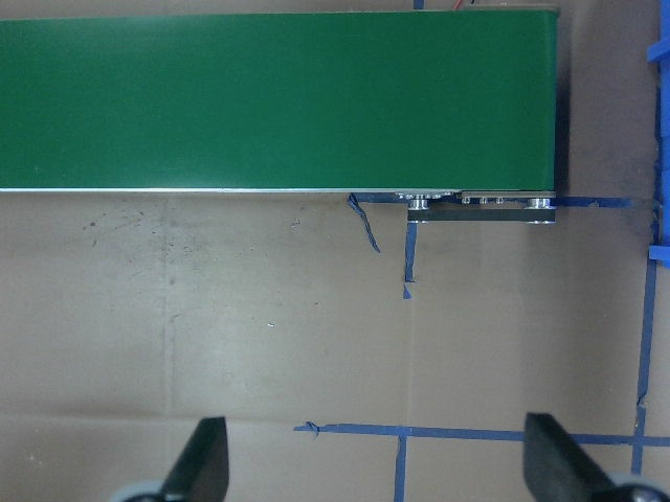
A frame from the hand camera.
1. What's farther from the viewpoint: the spot at (156, 195) or the spot at (192, 61)?
the spot at (156, 195)
2. What distance is the spot at (330, 277) from the camera at?
around 49.5 centimeters
3. Depth to the spot at (376, 81), please.
around 41.3 centimeters
4. What's the camera's distance to the spot at (559, 347)?
around 48.7 centimeters
5. I want to know how far the spot at (398, 163) is from the camera.
around 41.5 centimeters
6. how far away is the spot at (330, 277) from the spot at (376, 81)
around 19.4 centimeters
7. 100 centimeters — is the spot at (596, 343) closer than that to the camera?
yes
